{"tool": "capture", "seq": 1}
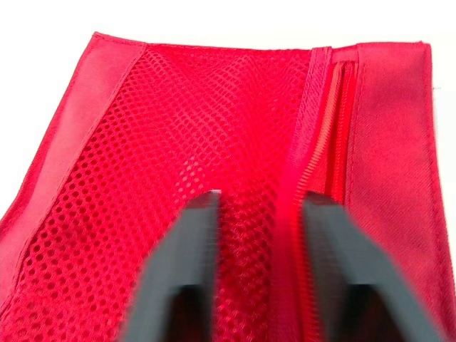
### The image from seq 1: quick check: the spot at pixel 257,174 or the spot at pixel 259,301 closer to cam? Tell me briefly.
Closer: the spot at pixel 259,301

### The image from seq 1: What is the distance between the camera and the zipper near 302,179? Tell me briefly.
Around 4.0 inches.

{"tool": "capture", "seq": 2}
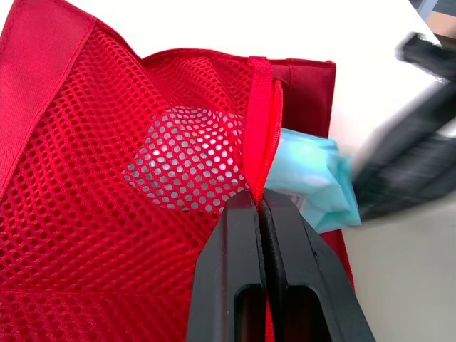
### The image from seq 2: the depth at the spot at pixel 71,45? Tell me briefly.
5.3 inches.

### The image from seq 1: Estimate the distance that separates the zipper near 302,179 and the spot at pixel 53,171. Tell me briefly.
Around 4.3 inches, point to point.

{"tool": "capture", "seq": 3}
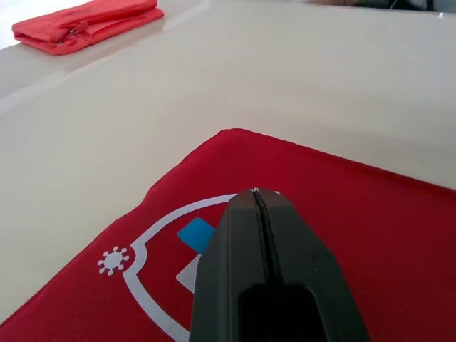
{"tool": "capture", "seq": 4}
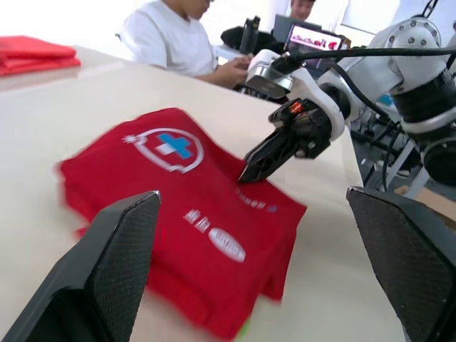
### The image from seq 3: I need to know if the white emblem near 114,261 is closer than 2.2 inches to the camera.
No.

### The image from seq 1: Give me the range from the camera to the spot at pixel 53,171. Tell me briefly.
Estimated at 5.0 inches.

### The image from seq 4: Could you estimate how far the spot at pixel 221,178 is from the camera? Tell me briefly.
Maybe 10.9 inches.

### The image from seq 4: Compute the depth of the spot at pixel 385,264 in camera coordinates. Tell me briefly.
The depth is 3.1 inches.

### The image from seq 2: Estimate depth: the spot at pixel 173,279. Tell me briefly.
Maybe 3.7 inches.

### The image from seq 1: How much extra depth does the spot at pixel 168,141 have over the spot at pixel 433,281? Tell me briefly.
Roughly 1.5 inches farther from the camera.

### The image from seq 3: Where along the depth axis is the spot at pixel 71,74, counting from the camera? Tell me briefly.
Depth: 13.2 inches.

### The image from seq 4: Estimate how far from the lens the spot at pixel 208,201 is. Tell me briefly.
Roughly 9.6 inches from the viewpoint.

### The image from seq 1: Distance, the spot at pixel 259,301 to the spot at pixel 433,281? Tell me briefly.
I get 2.1 inches.

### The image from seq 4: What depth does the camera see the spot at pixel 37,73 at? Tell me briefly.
21.5 inches or so.

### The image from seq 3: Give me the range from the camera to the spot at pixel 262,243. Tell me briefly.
That's 2.6 inches.

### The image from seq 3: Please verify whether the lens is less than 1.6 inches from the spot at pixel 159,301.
No.

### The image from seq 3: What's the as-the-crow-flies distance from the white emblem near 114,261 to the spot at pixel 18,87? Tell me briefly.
Straight line: 12.4 inches.

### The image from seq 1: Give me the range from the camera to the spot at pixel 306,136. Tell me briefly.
I'd estimate 4.3 inches.

